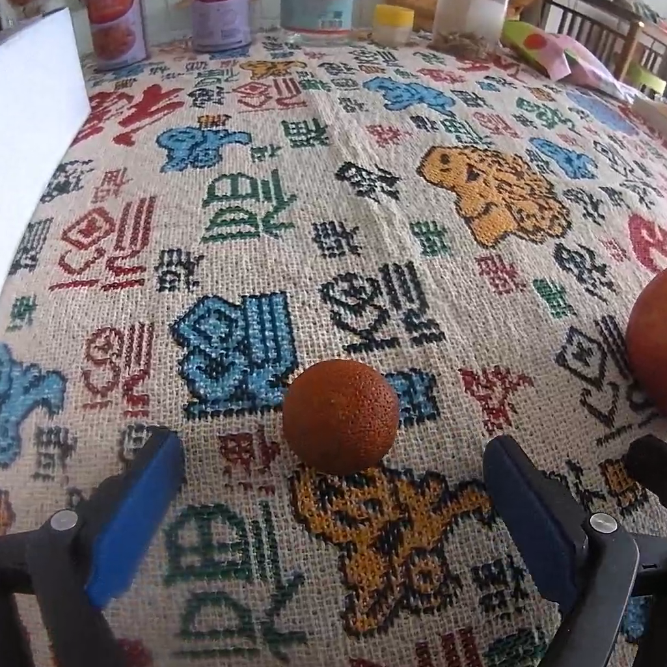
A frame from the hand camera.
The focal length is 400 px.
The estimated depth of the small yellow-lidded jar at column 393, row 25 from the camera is 35.6 cm.
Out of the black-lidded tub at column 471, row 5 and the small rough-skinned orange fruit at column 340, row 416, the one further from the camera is the black-lidded tub.
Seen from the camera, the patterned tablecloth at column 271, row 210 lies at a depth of 18.3 cm.
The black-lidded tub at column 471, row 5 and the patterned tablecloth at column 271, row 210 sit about 39.0 cm from each other.
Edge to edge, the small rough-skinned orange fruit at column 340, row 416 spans 3.1 cm.
